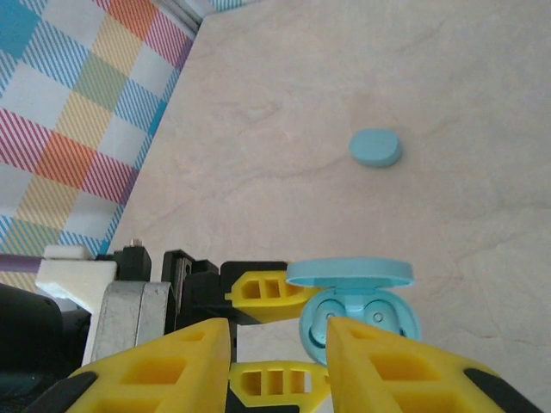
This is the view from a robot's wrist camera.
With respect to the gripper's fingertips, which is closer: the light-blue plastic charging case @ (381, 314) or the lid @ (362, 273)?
The lid.

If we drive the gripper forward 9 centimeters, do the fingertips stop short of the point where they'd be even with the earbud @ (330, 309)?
Nope.

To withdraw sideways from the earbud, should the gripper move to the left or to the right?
Left.

